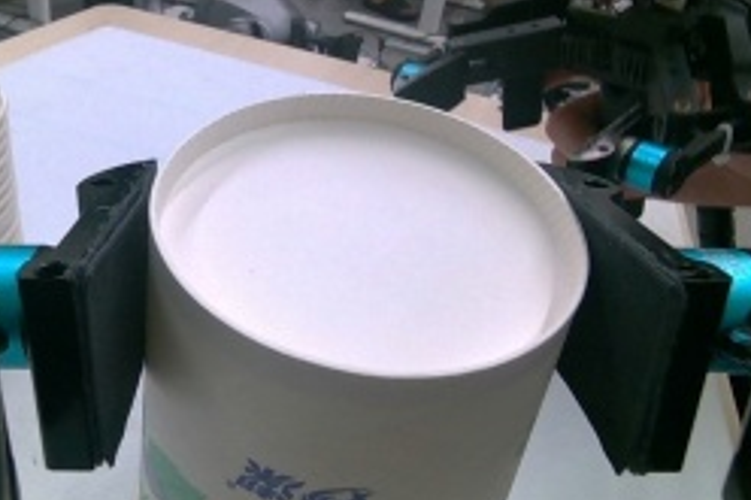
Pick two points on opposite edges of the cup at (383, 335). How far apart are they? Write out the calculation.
True span ~ 5.0 cm
Opposite edges: (148, 326), (559, 342)
Apparent span = sqrt((559 - 148)**2 + (342 - 326)**2) = 411 px
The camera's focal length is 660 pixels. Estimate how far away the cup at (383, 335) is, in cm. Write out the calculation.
Depth = focal length * true span / apparent span = 660 * 5.0 / 411 = 8.0 cm
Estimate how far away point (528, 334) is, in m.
0.08
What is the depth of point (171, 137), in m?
0.45
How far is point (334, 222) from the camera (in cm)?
8.9
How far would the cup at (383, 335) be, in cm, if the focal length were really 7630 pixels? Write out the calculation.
Depth = focal length * true span / apparent span = 7630 * 5.0 / 411 = 92.8 cm
